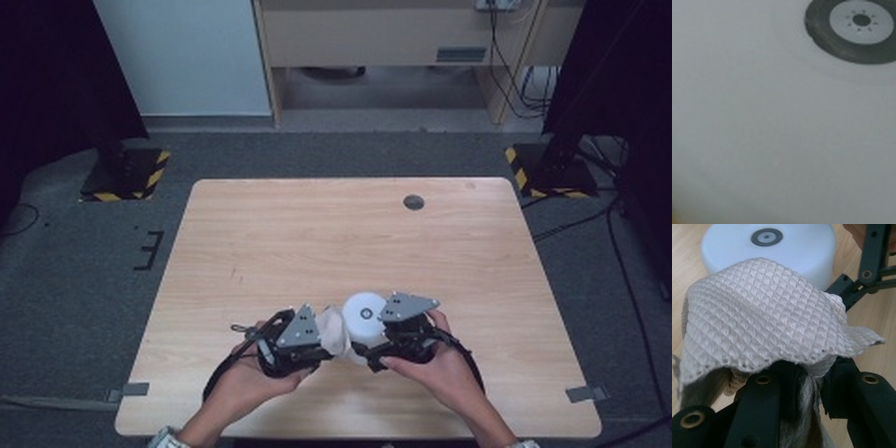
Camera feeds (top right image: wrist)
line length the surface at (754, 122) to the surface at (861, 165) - 1.5 cm
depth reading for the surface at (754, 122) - 4.9 cm
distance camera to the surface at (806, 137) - 4.7 cm
